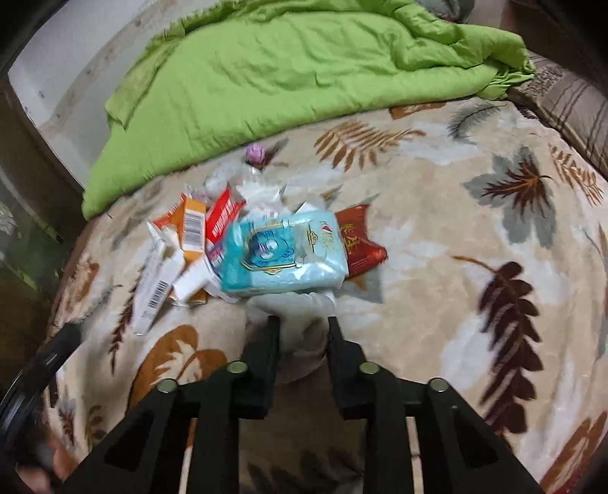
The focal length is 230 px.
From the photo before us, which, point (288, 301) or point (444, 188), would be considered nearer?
point (288, 301)

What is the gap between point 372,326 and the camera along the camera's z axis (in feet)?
0.48

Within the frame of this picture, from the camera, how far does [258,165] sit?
314 mm

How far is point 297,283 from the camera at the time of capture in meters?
0.13

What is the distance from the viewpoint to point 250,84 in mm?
362

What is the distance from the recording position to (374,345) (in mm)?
138

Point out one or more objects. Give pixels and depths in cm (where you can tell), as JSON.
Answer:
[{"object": "striped pillow", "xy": [570, 103]}, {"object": "white crumpled wad", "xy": [304, 308], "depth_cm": 11.7}, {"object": "teal tissue pack", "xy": [285, 255], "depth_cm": 13.9}, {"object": "dark red wrapper", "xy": [359, 243], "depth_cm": 15.8}, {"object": "orange carton", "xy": [194, 224], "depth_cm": 20.2}]

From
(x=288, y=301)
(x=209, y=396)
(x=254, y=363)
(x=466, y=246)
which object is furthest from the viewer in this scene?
(x=466, y=246)

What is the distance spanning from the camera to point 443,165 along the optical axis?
0.20 meters

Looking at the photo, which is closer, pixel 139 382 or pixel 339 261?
pixel 339 261

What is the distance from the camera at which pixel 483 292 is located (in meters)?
0.13

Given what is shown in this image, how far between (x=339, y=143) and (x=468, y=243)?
21.7 cm

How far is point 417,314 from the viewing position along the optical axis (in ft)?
0.45

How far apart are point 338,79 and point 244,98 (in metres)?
0.18

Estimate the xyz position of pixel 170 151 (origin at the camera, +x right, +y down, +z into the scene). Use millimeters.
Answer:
(-269, -231, 389)

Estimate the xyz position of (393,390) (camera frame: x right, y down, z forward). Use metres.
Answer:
(0.031, 0.042, 0.064)

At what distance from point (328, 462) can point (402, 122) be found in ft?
1.30

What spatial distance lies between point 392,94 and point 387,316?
0.37 metres
